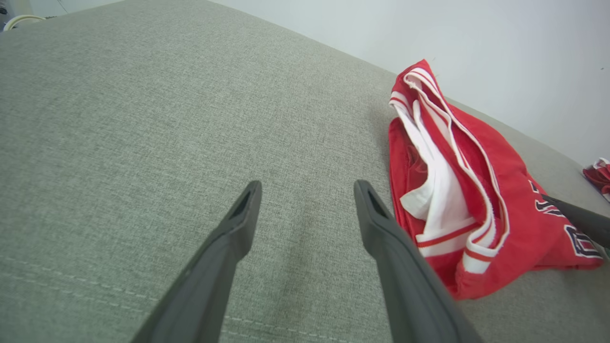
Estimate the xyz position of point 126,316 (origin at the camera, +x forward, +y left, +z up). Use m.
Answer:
(0.098, 0.078, -0.057)

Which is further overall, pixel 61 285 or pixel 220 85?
pixel 220 85

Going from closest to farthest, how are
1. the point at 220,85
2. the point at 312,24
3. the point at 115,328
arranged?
the point at 115,328 < the point at 220,85 < the point at 312,24

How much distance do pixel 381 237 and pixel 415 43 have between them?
60.5 cm

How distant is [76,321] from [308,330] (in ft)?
0.335

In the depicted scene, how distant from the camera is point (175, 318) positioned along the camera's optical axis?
0.186ft

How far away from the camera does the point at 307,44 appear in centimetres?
31.5

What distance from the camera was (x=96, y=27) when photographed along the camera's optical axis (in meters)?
0.197

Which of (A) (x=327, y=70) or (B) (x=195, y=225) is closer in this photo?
(B) (x=195, y=225)

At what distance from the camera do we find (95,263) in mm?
104

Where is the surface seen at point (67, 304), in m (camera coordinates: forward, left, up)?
(0.093, 0.101, -0.050)

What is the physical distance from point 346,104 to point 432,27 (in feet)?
1.451

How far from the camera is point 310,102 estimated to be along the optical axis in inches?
8.57

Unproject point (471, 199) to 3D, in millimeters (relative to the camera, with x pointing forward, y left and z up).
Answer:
(167, -120, -10)

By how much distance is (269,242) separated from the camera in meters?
0.136

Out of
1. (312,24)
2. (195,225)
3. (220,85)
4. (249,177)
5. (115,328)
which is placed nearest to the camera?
(115,328)

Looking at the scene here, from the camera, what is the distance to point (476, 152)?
18.2cm

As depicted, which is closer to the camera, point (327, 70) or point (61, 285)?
point (61, 285)

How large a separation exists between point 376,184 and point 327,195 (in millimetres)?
47

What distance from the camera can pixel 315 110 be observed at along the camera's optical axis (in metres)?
0.213

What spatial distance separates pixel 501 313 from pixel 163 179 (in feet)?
0.786

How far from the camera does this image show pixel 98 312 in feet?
0.313

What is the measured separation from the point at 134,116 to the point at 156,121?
0.014 metres
